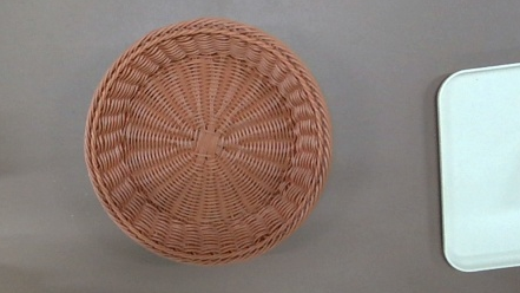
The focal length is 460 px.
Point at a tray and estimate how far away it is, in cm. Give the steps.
Pixel: (506, 215)
Endpoints: (509, 65), (517, 265)
Apparent span = sqrt((517 - 509)^2 + (265 - 65)^2) = 200 px
Physical span: about 26.3 cm
Distance = focal length * physical span / apparent span = 460 * 26.3 / 200 = 60.5 cm
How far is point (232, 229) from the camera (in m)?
0.59
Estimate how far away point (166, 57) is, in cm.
55.3
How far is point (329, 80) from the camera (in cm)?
57.7
